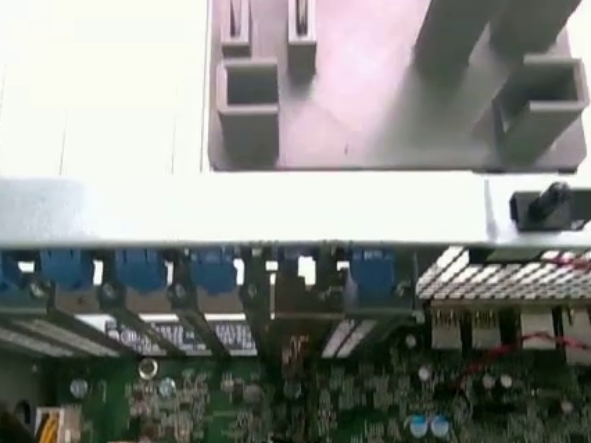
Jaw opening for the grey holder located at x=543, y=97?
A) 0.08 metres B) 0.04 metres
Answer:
B)
